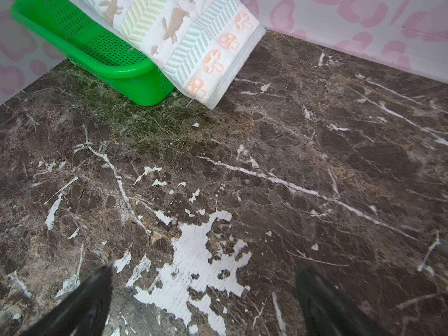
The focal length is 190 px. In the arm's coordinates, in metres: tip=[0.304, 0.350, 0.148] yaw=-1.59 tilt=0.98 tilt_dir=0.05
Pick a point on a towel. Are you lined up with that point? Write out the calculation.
Towel: pixel (198, 37)
Going straight down, the gripper lands at: (214, 277)
Gap right in the picture ≈ -0.005 m
Gap up in the picture ≈ 0.227 m
Picture right, in the arm's axes = (cos(yaw), sin(yaw)) = (cos(-1.59), sin(-1.59)) = (-0.019, -1.000)
Picture up, in the arm's axes = (-sin(yaw), cos(yaw)) = (1.000, -0.019)
Move = gap right · picture right + gap up · picture up = -0.005 · (-0.019, -1.000) + 0.227 · (1.000, -0.019) = (0.227, 0.001) m
Goal = tip + move = (0.304, 0.350) + (0.227, 0.001) = (0.531, 0.351) m
Distance to move = √(0.227² + 0.001²) = 0.227 m
Lined up (within 0.02 m)? 0.227 ≥ 0.02, so no
